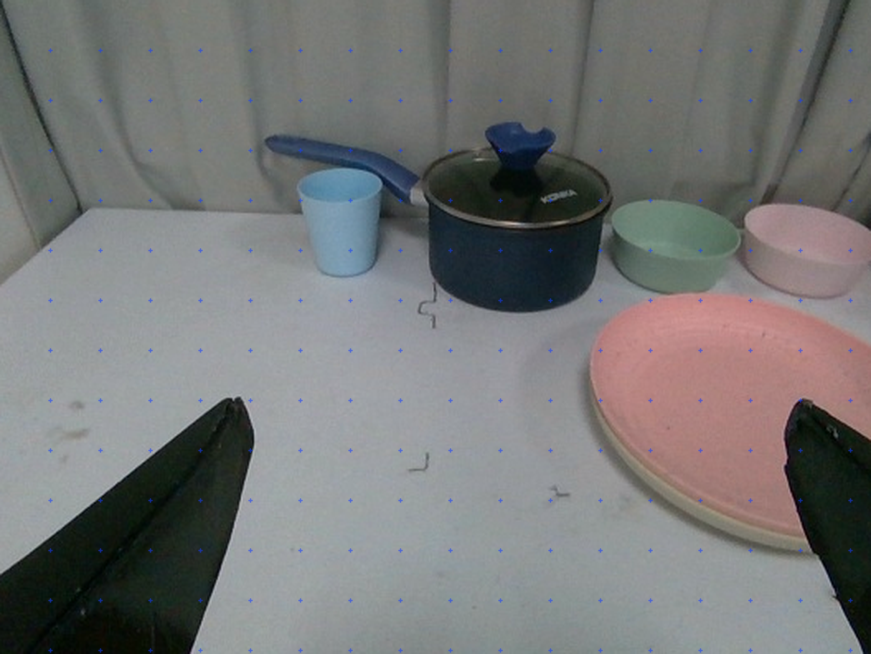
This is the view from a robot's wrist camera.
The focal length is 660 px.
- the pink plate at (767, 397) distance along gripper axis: 28.4 centimeters
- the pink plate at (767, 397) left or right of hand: right
